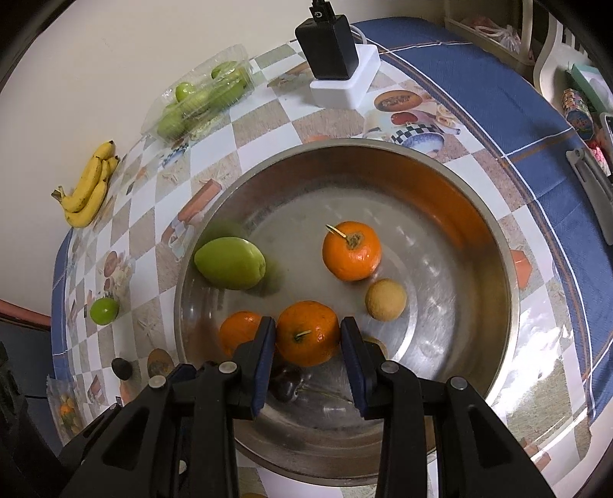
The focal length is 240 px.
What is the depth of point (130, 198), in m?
0.295
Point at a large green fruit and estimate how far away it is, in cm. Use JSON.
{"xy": [229, 262], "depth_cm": 15.4}
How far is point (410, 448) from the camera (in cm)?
4.2
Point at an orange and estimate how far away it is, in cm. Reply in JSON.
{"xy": [308, 333], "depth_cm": 11.6}
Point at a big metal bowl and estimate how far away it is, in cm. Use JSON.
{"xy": [478, 214], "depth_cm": 11.1}
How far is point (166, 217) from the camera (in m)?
0.243
